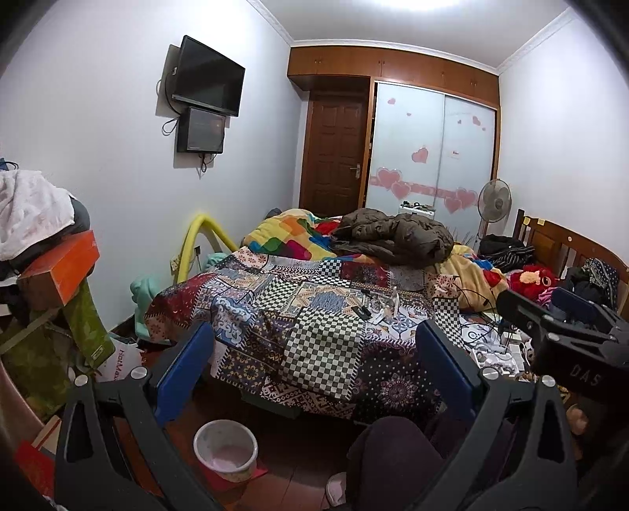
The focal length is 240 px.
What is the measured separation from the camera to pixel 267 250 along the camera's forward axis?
1.158 metres

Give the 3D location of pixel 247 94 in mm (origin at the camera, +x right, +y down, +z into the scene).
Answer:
(-586, -1385, 1714)

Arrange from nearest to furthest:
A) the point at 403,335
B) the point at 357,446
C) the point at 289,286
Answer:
1. the point at 357,446
2. the point at 403,335
3. the point at 289,286

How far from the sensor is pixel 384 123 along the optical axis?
2258 millimetres

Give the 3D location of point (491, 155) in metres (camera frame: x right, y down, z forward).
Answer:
(2.012, -1.111, 2.045)

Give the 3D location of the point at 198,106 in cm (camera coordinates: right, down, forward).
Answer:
(-71.4, -90.3, 115.9)

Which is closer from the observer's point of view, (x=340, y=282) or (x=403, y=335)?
(x=403, y=335)

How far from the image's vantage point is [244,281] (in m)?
0.804

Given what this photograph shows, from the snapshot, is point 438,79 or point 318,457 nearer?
point 318,457

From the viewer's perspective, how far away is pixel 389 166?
239.3cm

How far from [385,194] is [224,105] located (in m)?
1.829

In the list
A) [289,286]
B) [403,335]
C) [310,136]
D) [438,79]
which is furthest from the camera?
[310,136]

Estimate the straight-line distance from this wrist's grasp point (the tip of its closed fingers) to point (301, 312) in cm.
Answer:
58.8

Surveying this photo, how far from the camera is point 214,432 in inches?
21.38

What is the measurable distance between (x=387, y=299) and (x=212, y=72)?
163.7 cm

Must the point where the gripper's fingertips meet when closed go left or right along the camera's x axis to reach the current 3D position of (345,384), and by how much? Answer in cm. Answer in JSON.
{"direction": "right", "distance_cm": 7.9}

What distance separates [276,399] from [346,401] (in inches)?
7.29

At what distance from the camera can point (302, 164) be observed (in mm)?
3231

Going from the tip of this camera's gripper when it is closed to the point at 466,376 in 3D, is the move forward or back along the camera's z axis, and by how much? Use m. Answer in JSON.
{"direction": "back", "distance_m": 0.057}

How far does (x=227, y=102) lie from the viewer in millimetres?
1384

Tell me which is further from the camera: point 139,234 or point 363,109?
point 363,109

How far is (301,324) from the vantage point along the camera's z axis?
2.108ft

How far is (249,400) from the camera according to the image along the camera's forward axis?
0.801 m

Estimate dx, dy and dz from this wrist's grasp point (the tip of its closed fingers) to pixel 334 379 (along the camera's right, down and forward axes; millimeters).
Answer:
(51, 288, 428)

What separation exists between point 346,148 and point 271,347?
296.2cm

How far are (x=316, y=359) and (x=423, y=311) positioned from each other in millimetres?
399

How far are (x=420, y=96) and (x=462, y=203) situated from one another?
50.46 inches
